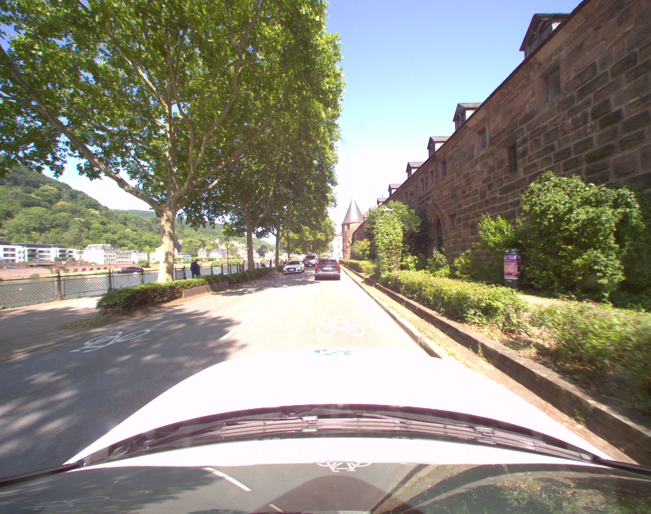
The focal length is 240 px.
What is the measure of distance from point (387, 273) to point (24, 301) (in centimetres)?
1474

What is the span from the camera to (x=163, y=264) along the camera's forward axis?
40.5 ft

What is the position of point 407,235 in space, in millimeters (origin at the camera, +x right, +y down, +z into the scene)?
(6364, -1636, 20083)

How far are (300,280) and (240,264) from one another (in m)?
20.1

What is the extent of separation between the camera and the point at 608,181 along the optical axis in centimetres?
737

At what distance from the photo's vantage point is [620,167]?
7.02 meters

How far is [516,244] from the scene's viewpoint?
893 cm

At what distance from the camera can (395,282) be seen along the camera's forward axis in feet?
27.5

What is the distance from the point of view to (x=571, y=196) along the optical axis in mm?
6504

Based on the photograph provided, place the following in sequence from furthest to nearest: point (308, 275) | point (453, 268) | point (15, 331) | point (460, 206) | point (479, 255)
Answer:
point (308, 275) > point (460, 206) > point (453, 268) > point (479, 255) > point (15, 331)

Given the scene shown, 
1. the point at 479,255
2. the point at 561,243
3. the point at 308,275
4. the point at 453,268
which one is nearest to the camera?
the point at 561,243

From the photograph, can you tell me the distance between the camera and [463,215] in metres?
15.2

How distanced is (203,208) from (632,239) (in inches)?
1135

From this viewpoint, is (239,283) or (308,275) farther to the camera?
(308,275)

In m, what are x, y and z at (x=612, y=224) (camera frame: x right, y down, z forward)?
(7.07, -0.77, 6.09)

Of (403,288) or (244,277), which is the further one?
(244,277)

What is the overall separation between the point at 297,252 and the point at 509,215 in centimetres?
6523

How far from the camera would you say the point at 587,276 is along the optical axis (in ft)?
21.8

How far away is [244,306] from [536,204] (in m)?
9.31

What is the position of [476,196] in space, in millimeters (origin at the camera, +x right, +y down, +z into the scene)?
(8291, -3284, 13796)

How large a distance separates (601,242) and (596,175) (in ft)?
10.2

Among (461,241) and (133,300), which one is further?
(461,241)

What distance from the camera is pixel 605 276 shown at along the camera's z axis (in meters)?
6.05
